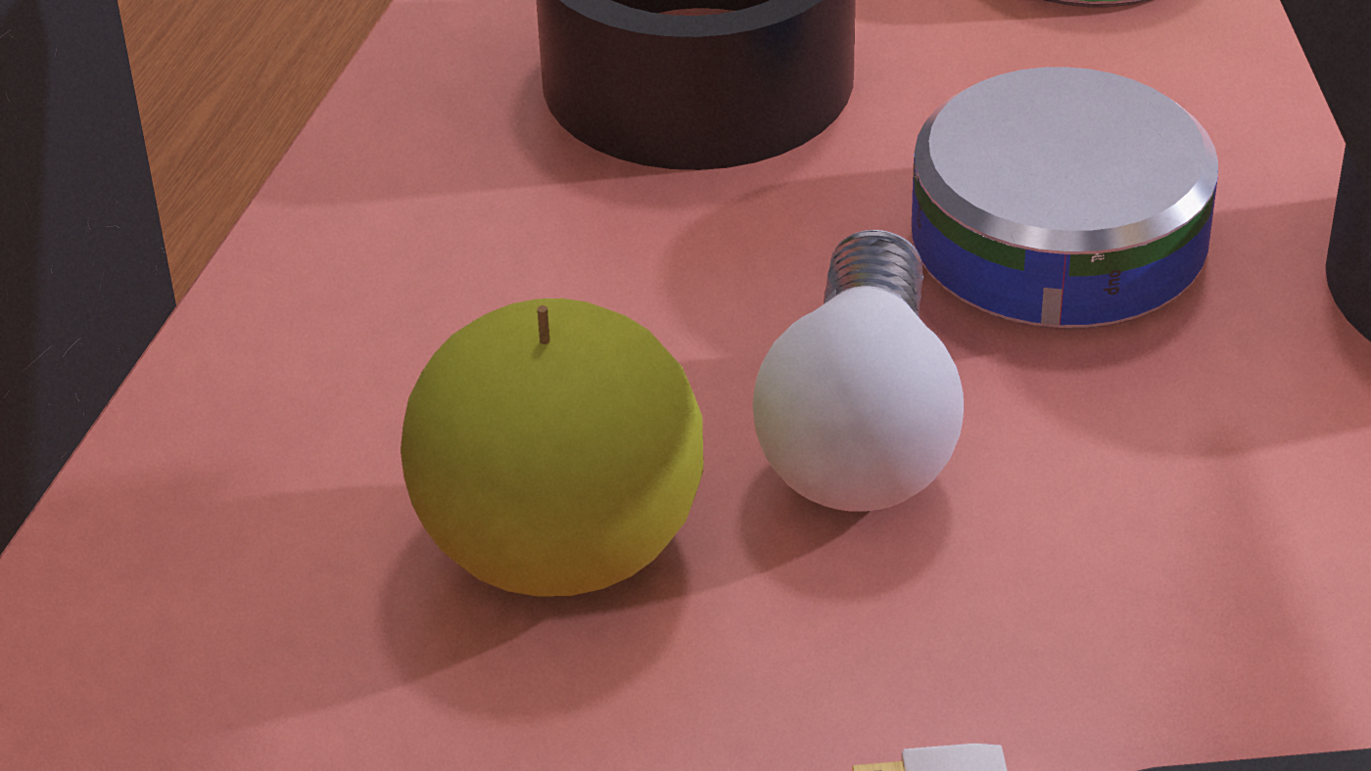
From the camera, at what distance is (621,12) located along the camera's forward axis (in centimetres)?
80.3

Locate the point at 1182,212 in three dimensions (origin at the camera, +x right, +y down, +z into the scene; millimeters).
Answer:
(136, -47, 749)

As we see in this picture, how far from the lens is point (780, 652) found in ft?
2.217

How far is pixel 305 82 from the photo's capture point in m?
2.387

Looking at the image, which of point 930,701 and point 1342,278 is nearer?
point 930,701

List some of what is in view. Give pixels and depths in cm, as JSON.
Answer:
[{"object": "bulb", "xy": [861, 385], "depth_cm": 67.6}]

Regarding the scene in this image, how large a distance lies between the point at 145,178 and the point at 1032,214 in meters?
0.567

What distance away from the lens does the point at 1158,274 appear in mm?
754

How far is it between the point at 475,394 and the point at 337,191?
0.611 feet

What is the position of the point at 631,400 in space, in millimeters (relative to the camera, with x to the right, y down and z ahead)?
(-13, 4, 654)

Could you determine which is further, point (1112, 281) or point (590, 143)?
point (590, 143)

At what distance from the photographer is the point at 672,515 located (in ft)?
2.185

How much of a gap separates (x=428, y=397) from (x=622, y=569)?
0.206 ft

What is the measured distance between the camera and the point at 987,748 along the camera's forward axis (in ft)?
2.103

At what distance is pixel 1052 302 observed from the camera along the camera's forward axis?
754 mm

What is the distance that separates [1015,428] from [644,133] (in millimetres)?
157

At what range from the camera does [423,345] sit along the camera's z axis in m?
0.766

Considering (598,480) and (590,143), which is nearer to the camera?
(598,480)
